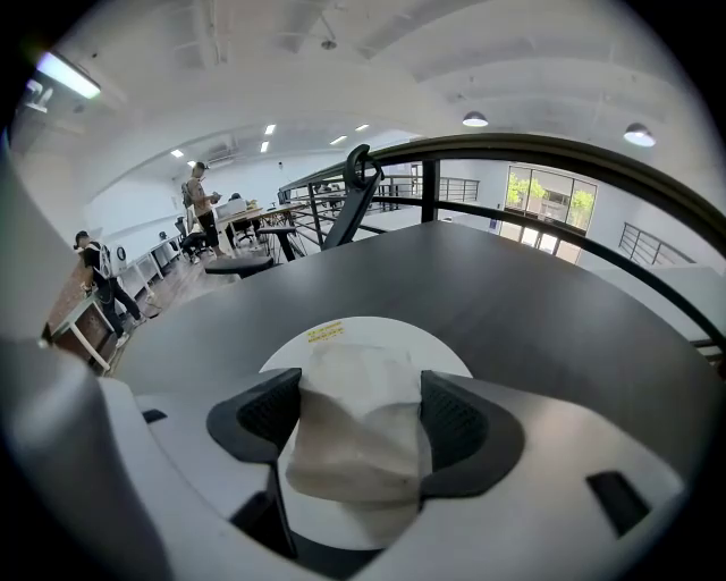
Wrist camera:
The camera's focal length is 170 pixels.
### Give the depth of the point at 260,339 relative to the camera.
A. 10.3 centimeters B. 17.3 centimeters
B. 17.3 centimeters

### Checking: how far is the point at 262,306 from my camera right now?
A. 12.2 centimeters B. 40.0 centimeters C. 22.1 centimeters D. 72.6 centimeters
C. 22.1 centimeters

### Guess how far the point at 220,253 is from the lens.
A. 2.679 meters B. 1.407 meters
A. 2.679 meters

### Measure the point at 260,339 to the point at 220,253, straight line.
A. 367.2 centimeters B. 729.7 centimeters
A. 367.2 centimeters

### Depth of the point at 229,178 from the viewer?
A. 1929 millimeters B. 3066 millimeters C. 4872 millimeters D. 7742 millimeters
C. 4872 millimeters

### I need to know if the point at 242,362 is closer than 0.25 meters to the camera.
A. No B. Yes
B. Yes

